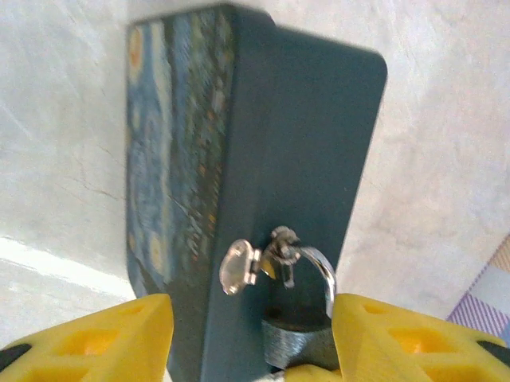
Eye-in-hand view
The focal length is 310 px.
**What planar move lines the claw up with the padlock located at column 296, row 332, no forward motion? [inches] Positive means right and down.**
[0.7, 1.2]

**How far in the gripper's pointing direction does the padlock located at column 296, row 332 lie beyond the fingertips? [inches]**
0.7

